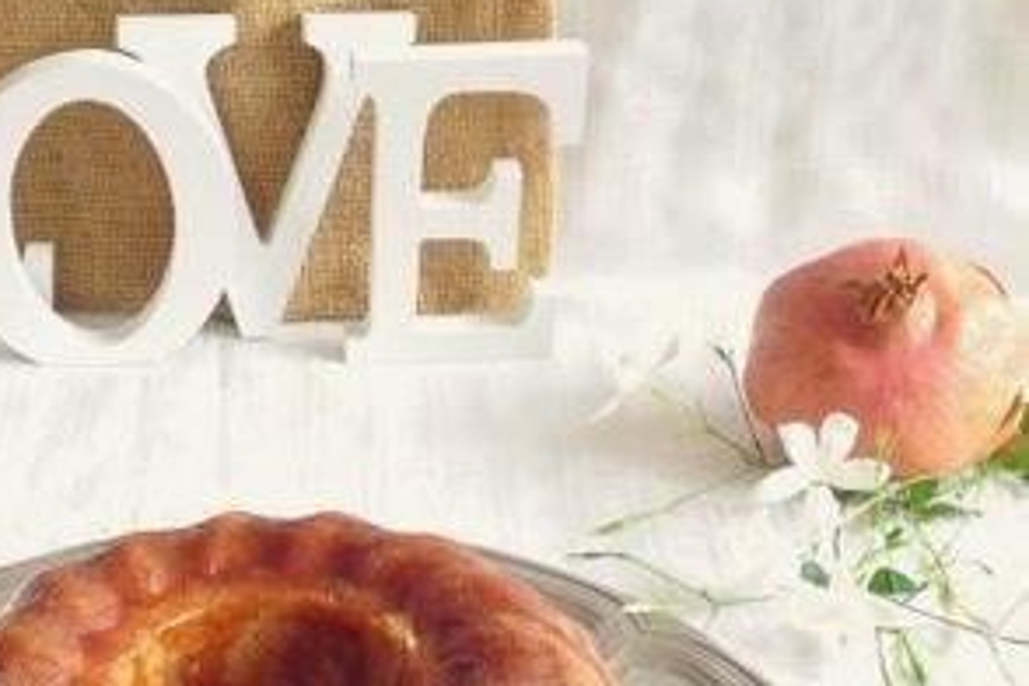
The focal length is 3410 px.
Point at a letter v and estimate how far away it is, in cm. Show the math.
Position in the image: (316, 148)
Edges: (232, 15), (281, 320)
Apparent span = sqrt((281 - 232)^2 + (320 - 15)^2) = 309 px
Actual span ≈ 11.8 cm
Distance = focal length * actual span / apparent span = 3410 * 11.8 / 309 = 130.2 cm
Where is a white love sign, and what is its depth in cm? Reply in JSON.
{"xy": [194, 183], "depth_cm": 129.7}
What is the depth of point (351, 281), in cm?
135.8
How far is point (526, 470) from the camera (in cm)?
126.4
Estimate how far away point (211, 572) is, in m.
1.049
